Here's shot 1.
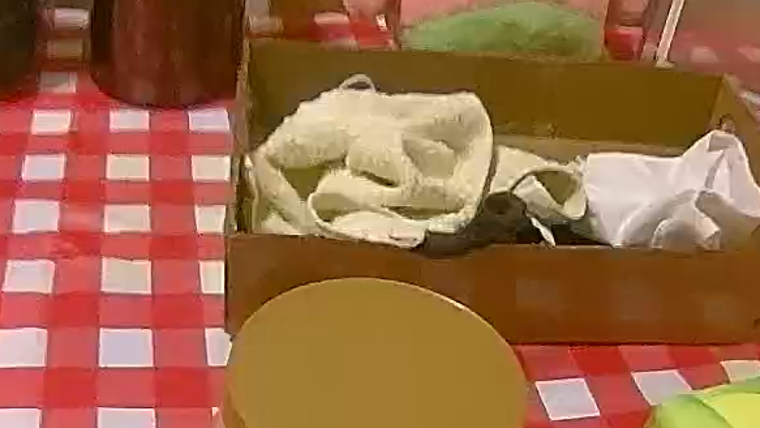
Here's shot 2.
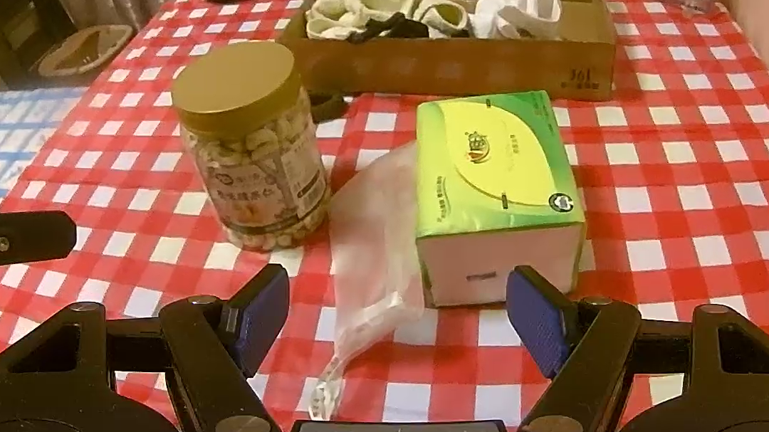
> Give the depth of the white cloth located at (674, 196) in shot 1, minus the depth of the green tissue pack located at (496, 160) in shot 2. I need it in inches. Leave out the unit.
6.6
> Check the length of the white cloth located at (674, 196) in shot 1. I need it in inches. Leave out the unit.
3.8
